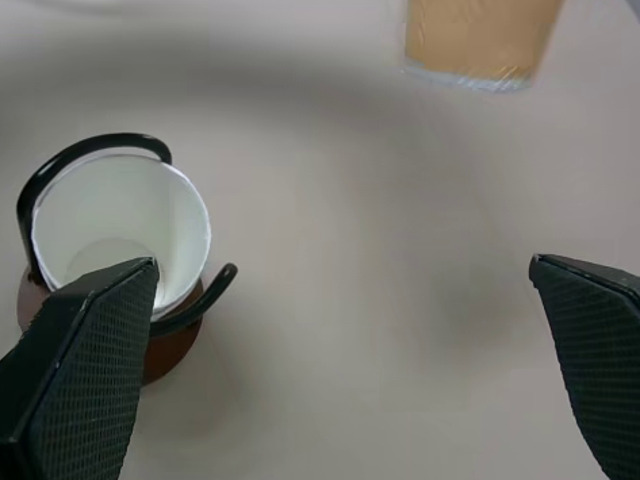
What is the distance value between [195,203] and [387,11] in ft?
1.166

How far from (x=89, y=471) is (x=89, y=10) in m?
0.401

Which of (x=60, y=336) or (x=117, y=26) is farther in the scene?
(x=117, y=26)

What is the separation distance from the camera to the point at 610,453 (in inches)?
3.26

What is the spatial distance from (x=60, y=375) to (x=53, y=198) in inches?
7.62

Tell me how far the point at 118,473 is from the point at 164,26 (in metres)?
0.396

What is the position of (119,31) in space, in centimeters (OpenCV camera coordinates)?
(-15.1, -15.8, 38.8)

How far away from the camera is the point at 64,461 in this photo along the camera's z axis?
0.207ft

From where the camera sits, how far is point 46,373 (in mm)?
62

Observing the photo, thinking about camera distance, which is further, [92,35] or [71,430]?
[92,35]

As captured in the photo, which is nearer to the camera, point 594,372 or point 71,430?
point 71,430

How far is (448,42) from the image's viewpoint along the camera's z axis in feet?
0.681

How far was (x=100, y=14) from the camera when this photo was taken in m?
0.387

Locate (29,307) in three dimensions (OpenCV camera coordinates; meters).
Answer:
(-0.169, 0.039, 0.300)

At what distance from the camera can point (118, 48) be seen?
1.257 ft

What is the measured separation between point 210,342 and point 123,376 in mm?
263

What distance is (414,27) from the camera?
213 millimetres

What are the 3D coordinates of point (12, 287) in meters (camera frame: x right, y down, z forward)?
(-0.180, 0.028, 0.302)

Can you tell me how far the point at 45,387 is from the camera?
0.198ft

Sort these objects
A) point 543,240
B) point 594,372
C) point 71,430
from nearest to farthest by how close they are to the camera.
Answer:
1. point 71,430
2. point 594,372
3. point 543,240

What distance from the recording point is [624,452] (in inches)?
3.14

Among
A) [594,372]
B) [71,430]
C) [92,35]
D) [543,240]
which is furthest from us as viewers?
[543,240]
